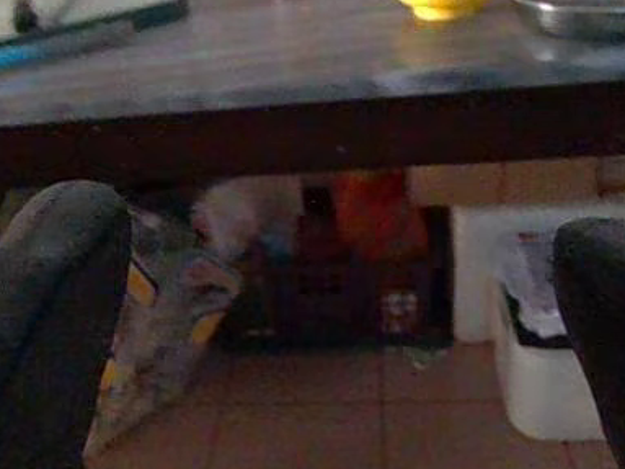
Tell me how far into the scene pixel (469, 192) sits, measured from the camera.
Approximately 106.2 cm.

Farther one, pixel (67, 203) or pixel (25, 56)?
I'd go with pixel (25, 56).

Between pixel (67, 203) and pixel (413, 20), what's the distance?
Straight line: 53.6 cm.

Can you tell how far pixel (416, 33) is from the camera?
Around 54.4 cm.

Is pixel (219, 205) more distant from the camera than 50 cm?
yes

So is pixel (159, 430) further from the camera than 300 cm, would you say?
no

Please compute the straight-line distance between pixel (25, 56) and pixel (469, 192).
~70.5 cm

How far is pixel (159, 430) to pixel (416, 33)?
I'd say 84.7 cm.

